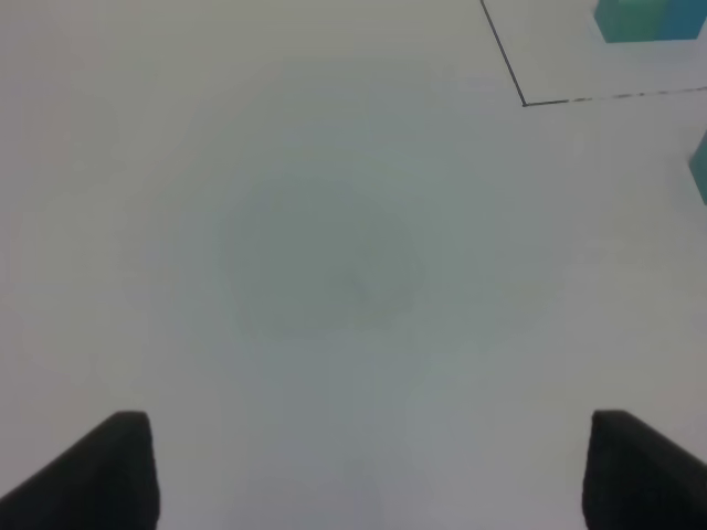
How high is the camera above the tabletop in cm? About 36.4 cm.
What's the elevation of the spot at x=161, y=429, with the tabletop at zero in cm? About 0.0 cm.
